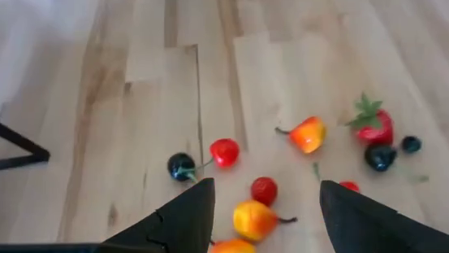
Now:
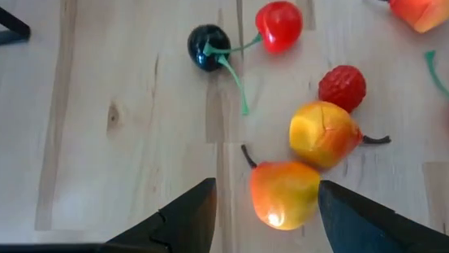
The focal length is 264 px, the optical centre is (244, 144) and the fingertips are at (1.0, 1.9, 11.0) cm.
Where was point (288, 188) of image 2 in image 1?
out of view
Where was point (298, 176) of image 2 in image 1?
[239, 248]
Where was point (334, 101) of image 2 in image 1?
[258, 199]
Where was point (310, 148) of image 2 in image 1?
[245, 230]
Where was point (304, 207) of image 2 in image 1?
out of view
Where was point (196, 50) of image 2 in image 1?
[172, 170]
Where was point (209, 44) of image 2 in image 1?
[182, 166]
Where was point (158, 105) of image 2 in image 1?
[146, 205]
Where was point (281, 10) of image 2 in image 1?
[225, 144]
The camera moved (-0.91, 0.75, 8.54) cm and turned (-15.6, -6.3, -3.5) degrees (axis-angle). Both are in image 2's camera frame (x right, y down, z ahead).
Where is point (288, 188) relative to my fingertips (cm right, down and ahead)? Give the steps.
In image 1: out of view, so can't triangulate
Depth ≈ 11.2 cm
Right of the camera = (x - centre x) × depth / focal length = (288 - 244) × 11.2 / 264 = 1.9 cm
Down from the camera = (y - centre y) × depth / focal length = (188 - 144) × 11.2 / 264 = 1.9 cm
From the fingertips = (right, down, depth) - fingertips = (1.9, 1.9, 11.2) - (1.0, 1.9, 11.0) = (0.9, 0.0, 0.2) cm
Between the fingers? yes
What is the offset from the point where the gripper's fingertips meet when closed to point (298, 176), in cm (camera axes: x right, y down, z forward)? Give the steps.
In image 1: (239, 248)
Lens distortion: small
Corrected for the turn = (239, 248) rotated by (15.6, 6.3, 3.5) degrees = (264, 172)
Disparity in x = 264 - 298 = -34 px
Pixels from centre = 264 - 244 = 20 px
Depth = (focal length × move right - pixels from centre × move ahead) / disparity = (264 × (-0.91) - 20 × 8.54) / (-34) = (-240.24 - 170.8) / (-34) = -411.04 / (-34) = 12.1 cm
Right of the camera = (x - centre x) × depth / focal length = (298 - 244) × 12.1 / 264 = 2.5 cm
Down from the camera = (y - centre y) × depth / focal length = (176 - 144) × 12.1 / 264 = 1.5 cm
From the fingertips = (right, down, depth) - fingertips = (2.5, 1.5, 12.1) - (1.0, 1.9, 11.0) = (1.5, -0.4, 1.1) cm
Between the fingers? maybe
